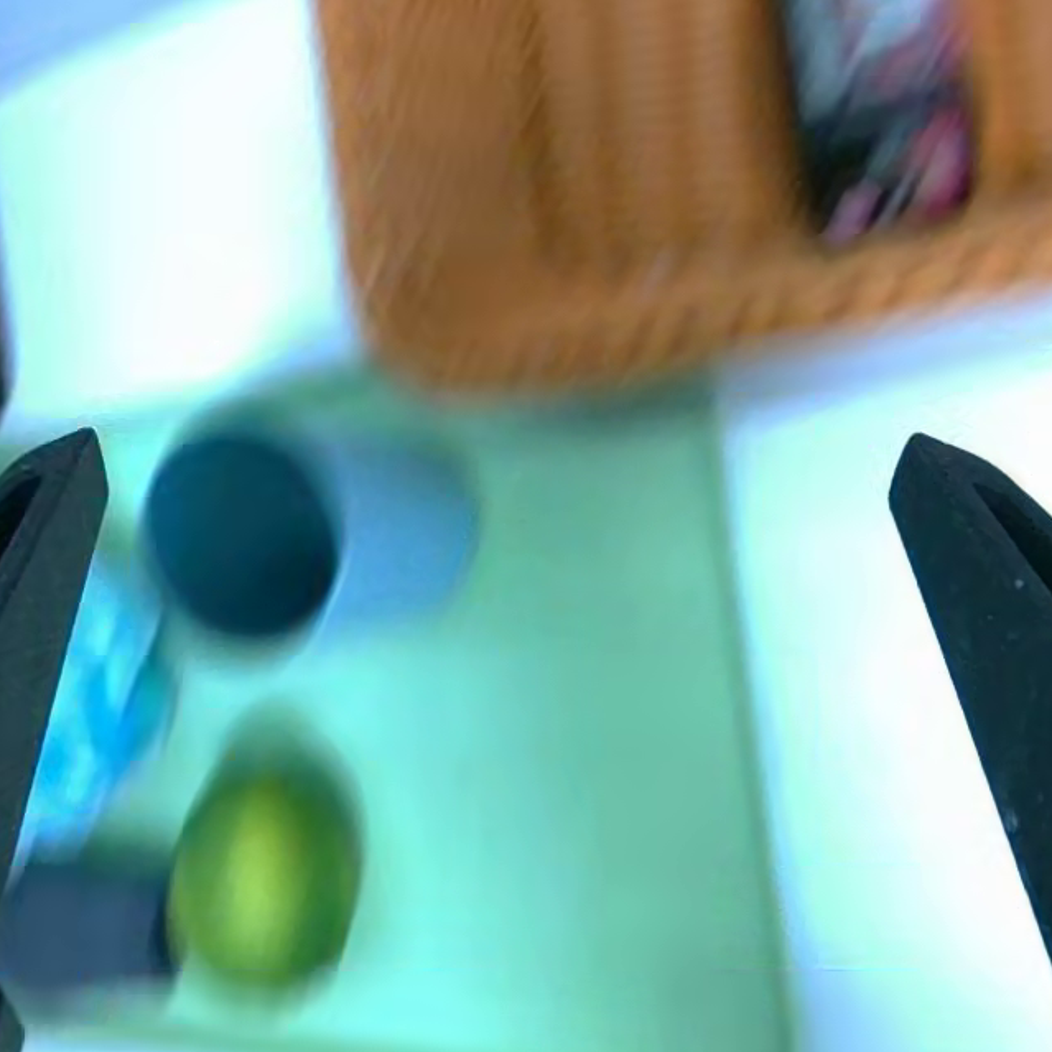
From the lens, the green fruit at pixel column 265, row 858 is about 14 inches away.
